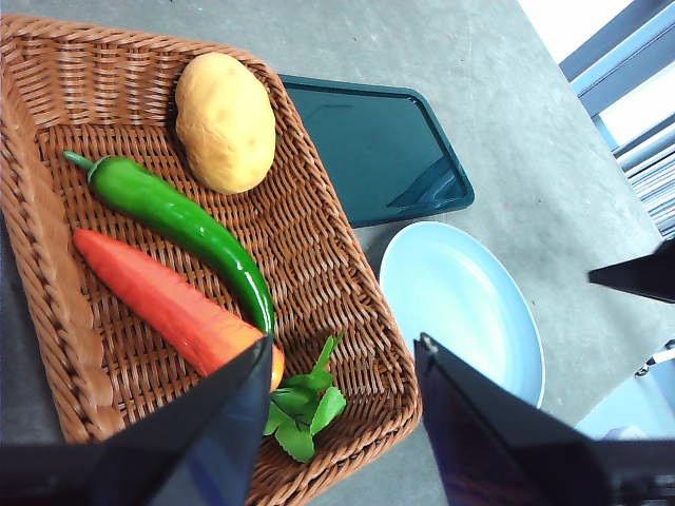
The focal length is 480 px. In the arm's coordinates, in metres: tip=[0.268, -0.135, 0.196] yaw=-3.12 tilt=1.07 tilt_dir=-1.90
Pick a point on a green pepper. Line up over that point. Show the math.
Green pepper: pixel (180, 220)
Spot straight below the gripper: (166, 469)
Error right in the image ≈ -0.030 m (as if seen from straight overhead; perspective puts the point's pixel right of the landing spot)
Error up in the image ≈ 0.129 m
Image right, in the arm's axes = (cos(yaw), sin(yaw)) = (cos(-3.12), sin(-3.12)) = (-1.000, -0.022)
Image up, in the arm's axes = (-sin(yaw), cos(yaw)) = (0.022, -1.000)
Move = error right × image right + error up × image up = -0.030 × (-1.000, -0.022) + 0.129 × (0.022, -1.000) = (0.033, -0.128) m
New position = tip + move = (0.268, -0.135) + (0.033, -0.128) = (0.301, -0.263) m
Distance to move = √(0.033² + (-0.128)²) = 0.132 m
Lined up before moving (within 0.02 m)? 0.132 ≥ 0.02, so no
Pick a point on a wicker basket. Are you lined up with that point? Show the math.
Wicker basket: pixel (349, 285)
Spot straight below the gripper: (166, 469)
Error right in the image ≈ 0.085 m
Error up in the image ≈ 0.116 m
Image right, in the arm's axes = (cos(yaw), sin(yaw)) = (cos(-3.12), sin(-3.12)) = (-1.000, -0.022)
Image up, in the arm's axes = (-sin(yaw), cos(yaw)) = (0.022, -1.000)
Move = error right × image right + error up × image up = 0.085 × (-1.000, -0.022) + 0.116 × (0.022, -1.000) = (-0.082, -0.118) m
New position = tip + move = (0.268, -0.135) + (-0.082, -0.118) = (0.186, -0.253) m
Distance to move = √((-0.082)² + (-0.118)²) = 0.144 m
Lined up (within 0.02 m)? 0.144 ≥ 0.02, so no
